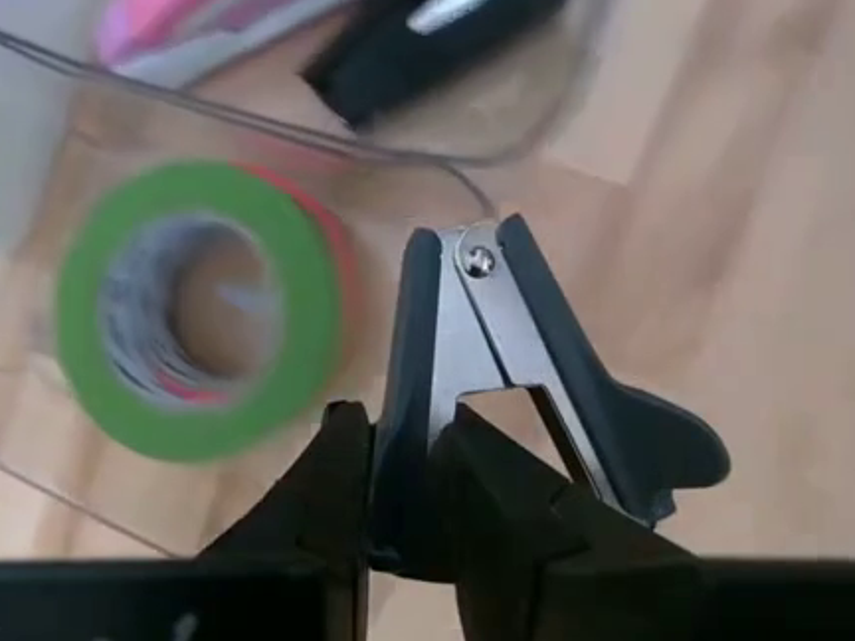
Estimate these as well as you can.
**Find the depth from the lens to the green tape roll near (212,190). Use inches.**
10.2 in

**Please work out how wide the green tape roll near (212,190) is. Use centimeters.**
12.4 cm

